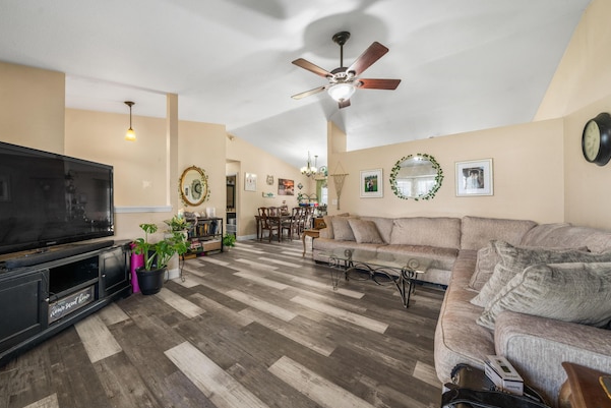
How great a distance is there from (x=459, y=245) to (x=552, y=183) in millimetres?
1324

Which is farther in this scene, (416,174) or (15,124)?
(416,174)

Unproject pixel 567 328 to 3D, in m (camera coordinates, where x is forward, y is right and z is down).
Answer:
(0.89, 1.00, 0.47)

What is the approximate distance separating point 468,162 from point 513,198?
2.45 ft

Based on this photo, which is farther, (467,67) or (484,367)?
(467,67)

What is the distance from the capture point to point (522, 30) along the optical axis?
2536mm

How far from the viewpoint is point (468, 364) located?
0.96 m

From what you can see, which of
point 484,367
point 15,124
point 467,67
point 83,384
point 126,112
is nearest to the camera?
point 484,367

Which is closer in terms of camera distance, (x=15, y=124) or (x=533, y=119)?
(x=15, y=124)

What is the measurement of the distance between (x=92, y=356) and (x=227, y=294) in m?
1.19

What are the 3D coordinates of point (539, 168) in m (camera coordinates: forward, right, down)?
(2.96, 3.02, -0.47)

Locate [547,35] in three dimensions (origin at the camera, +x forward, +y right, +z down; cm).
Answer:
(263, 280, -196)

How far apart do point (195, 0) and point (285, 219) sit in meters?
4.98

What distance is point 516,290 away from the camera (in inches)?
38.8

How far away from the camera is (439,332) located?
1182mm

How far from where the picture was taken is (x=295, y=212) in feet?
23.1

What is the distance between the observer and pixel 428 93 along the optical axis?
3.76m

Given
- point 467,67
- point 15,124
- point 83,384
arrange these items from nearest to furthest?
point 83,384
point 15,124
point 467,67

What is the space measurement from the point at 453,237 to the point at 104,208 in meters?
4.39

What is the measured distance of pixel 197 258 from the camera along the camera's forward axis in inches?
168

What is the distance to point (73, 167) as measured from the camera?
210 cm

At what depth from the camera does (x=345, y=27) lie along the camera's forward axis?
227 cm

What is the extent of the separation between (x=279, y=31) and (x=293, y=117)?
2.65 meters
